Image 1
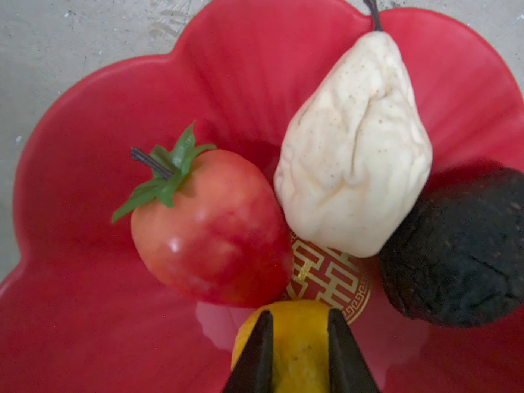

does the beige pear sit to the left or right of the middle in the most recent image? Right
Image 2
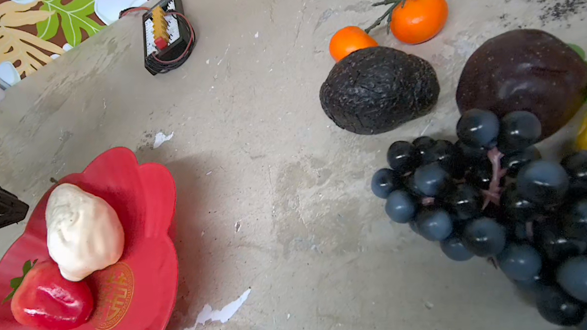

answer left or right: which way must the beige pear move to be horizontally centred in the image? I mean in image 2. Right
